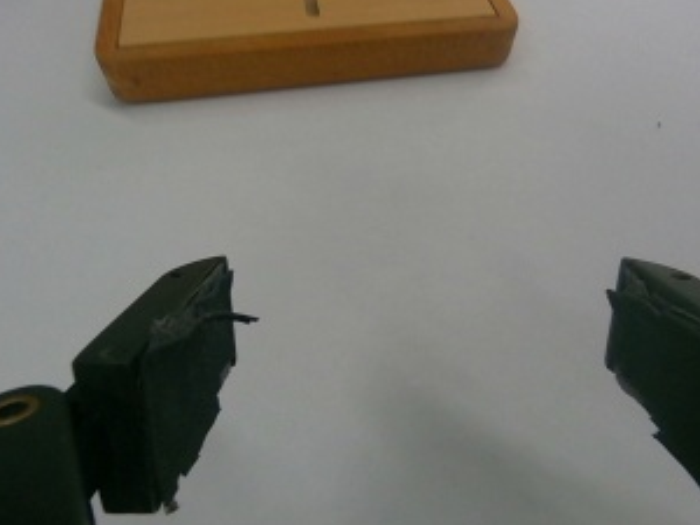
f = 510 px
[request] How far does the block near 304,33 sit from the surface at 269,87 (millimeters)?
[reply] Roughly 26 millimeters
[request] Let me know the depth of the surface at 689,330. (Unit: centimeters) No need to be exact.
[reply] Roughly 7 centimeters
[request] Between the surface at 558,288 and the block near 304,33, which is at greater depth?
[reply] The block near 304,33
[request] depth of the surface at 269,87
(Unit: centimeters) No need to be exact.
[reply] Roughly 21 centimeters
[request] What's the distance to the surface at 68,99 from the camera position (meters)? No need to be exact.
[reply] Roughly 0.22 meters
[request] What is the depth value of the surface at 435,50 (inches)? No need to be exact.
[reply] Roughly 8 inches
